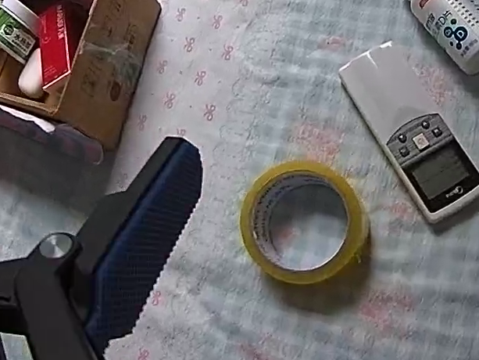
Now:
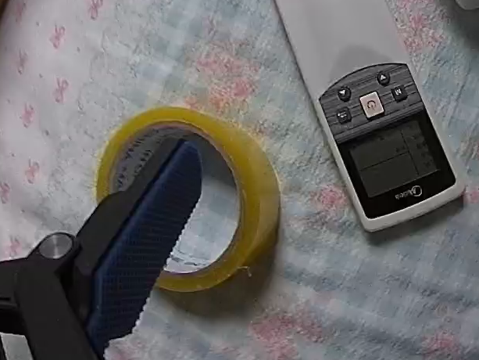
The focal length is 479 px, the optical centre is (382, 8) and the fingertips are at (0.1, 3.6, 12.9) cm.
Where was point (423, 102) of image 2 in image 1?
[453, 135]
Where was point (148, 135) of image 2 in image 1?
[275, 185]
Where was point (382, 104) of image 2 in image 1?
[427, 140]
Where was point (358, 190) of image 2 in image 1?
[421, 196]
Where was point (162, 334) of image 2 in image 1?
[292, 334]
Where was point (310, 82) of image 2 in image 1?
[378, 135]
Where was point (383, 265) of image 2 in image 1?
[446, 246]
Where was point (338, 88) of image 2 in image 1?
[397, 135]
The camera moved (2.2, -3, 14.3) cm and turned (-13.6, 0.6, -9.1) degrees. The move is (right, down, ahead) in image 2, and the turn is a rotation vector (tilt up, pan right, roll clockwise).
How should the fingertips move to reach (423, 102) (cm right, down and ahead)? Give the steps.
Same point in image 1: (453, 135)
Lens distortion: small
With the camera's turn undone = (453, 135) rotated by (13.6, -0.6, 9.1) degrees = (434, 28)
Disparity in y = 28 - 102 = -74 px
Pixels from centre = 28 - 8 = 20 px
Depth = (focal length · move down - pixels from centre · move ahead) / disparity = (479 · (-3) - 20 · 14.3) / (-74) = (-1437 - 286) / (-74) = -1723 / (-74) = 23.3 cm
Right of the camera = (x - centre x) · depth / focal length = (423 - 382) · 23.3 / 479 = 2.0 cm
Down from the camera = (y - centre y) · depth / focal length = (102 - 8) · 23.3 / 479 = 4.6 cm
Offset = (right, down, depth) - fingertips = (2.0, 4.6, 23.3) - (0.1, 3.6, 12.9) = (1.9, 1.0, 10.4) cm
Between the fingers? no
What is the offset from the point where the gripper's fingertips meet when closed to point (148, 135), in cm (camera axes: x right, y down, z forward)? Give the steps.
Same point in image 1: (275, 185)
Lens distortion: too large to triangulate
Depth by eye ≈ 22.0 cm
Right of the camera ≈ -12.1 cm
Down from the camera ≈ 6.5 cm
Offset = (right, down, depth) - fingertips = (-12.1, 6.5, 22.0) - (0.1, 3.6, 12.9) = (-12.2, 2.9, 9.1) cm
Between the fingers? no
